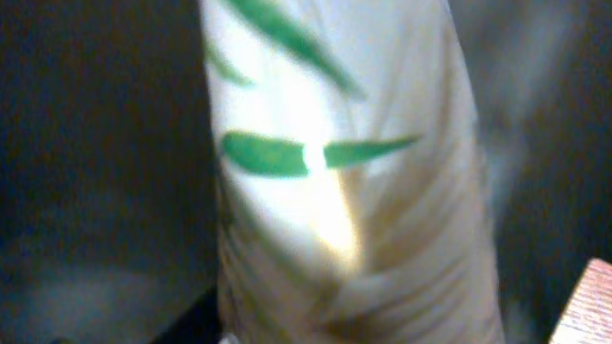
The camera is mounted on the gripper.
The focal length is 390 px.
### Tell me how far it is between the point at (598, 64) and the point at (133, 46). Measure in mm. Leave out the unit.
109

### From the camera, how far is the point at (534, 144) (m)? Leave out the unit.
0.094

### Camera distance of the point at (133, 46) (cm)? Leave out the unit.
8.6

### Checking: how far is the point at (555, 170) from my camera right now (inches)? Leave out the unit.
3.8

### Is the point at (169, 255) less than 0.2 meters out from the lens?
yes

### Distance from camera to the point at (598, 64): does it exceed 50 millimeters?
yes

